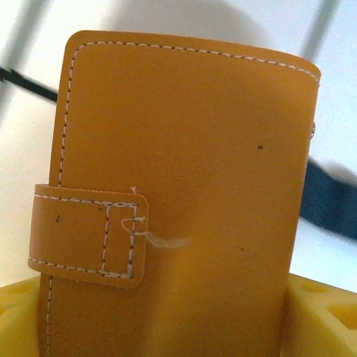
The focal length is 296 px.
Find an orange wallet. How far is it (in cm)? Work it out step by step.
Location: (175, 201)
Opposite edges: (35, 187), (296, 221)
Size in the image = sqrt((296 - 35)^2 + (221 - 187)^2) = 263 px
Real size: about 6.5 cm
Depth = focal length * real size / size in the image = 296 * 6.5 / 263 = 7.3 cm
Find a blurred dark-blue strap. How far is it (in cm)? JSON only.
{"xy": [347, 216], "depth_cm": 13.8}
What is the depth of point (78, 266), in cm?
7.0
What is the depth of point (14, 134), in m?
0.095
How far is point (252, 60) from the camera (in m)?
0.071
